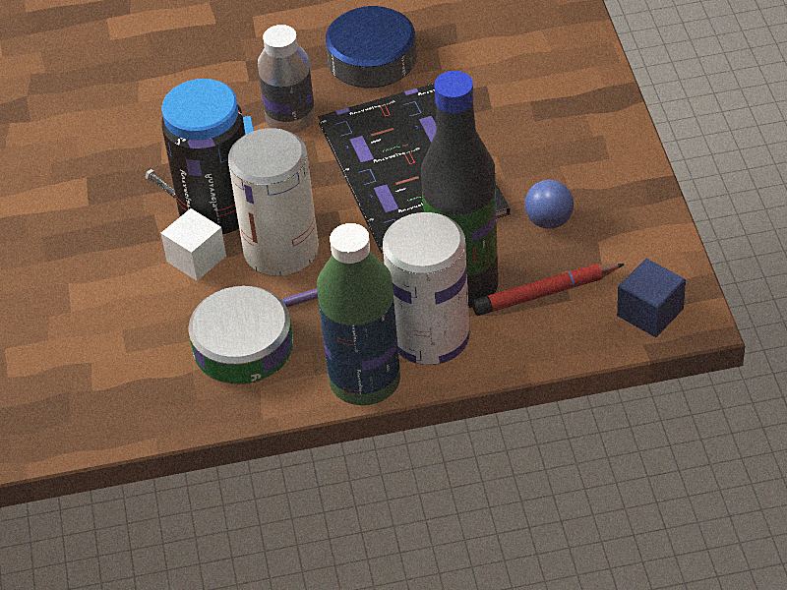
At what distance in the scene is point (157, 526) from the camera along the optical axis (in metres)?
2.53

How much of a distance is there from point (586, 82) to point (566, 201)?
0.19 m

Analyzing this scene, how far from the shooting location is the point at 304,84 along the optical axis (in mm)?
1847

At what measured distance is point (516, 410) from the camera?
2.61m

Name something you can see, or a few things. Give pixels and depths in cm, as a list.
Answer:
- cube [194,244]: 174.5 cm
- bottle [285,81]: 183.3 cm

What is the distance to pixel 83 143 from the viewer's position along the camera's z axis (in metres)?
1.89

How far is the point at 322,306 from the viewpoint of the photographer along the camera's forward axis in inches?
62.79

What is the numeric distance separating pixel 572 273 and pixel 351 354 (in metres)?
0.23

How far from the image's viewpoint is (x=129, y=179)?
6.083 feet

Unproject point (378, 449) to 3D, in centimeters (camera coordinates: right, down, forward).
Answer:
(-1.9, 19.7, 258.5)

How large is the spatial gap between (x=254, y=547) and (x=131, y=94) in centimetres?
76.1

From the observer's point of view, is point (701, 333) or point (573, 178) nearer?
point (701, 333)

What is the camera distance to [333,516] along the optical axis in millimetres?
2521

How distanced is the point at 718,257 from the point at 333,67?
1.00 m

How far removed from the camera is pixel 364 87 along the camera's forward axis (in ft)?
6.27

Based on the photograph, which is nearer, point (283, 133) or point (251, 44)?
point (283, 133)

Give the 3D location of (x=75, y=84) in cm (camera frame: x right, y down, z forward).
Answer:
(-30.4, -20.2, 194.4)

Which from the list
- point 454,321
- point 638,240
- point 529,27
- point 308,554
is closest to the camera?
point 454,321
